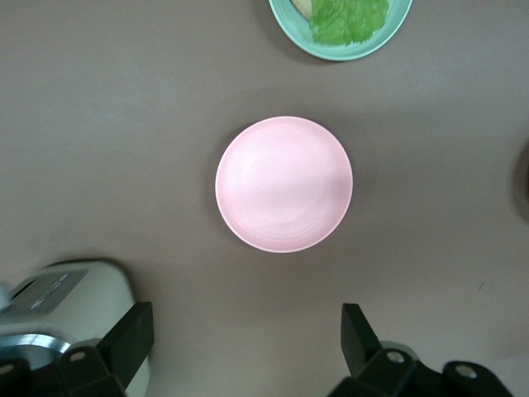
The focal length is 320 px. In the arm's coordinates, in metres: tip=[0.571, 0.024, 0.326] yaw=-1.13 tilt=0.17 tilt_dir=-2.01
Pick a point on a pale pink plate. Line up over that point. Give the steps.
Pale pink plate: at (283, 184)
Where the gripper would land: (235, 197)
Offset right in the image ≈ 0.073 m
Offset up in the image ≈ 0.016 m
Image right, in the arm's axes = (cos(yaw), sin(yaw)) = (cos(-1.13), sin(-1.13)) = (0.427, -0.904)
Image up, in the arm's axes = (-sin(yaw), cos(yaw)) = (0.904, 0.427)
Move = offset right × image right + offset up × image up = 0.073 × (0.427, -0.904) + 0.016 × (0.904, 0.427) = (0.046, -0.059) m
Goal = tip + move = (0.571, 0.024) + (0.046, -0.059) = (0.617, -0.035) m
Length of the move = √(0.046² + (-0.059)²) = 0.075 m
Already lined up (within 0.02 m)? 0.075 ≥ 0.02, so no
